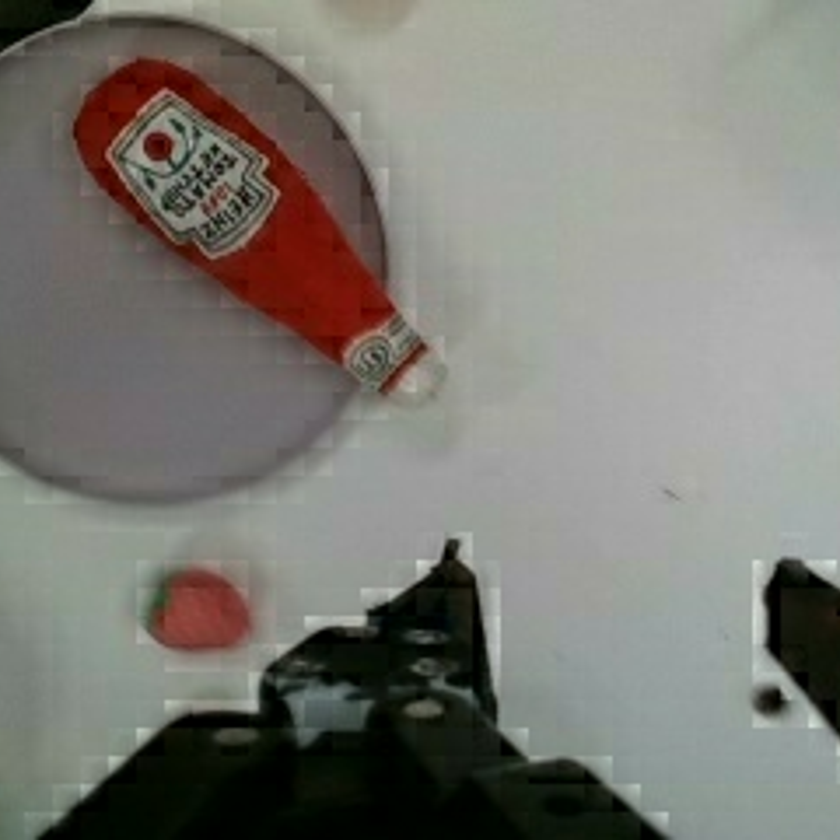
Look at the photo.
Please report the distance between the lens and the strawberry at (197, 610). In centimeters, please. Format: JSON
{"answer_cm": 53.9}

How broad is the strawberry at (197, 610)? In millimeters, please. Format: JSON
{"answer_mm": 48}

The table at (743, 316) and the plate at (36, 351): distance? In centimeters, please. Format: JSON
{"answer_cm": 36.3}

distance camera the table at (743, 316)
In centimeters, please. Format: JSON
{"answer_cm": 56.6}

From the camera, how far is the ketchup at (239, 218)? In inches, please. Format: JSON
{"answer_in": 19.8}

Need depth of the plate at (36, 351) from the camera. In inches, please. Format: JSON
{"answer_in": 21.3}

